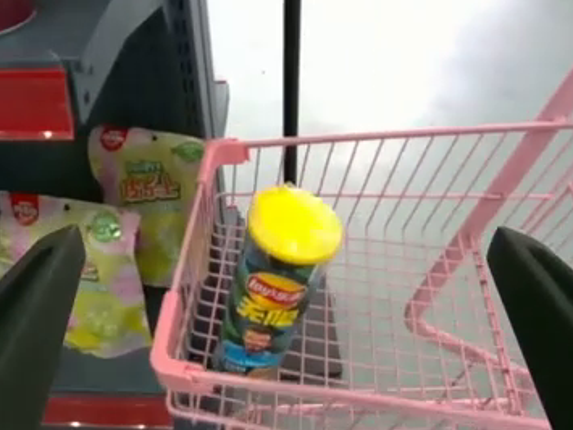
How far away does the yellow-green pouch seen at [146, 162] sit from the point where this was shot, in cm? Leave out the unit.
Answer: 66.0
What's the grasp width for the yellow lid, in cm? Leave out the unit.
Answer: 6.8
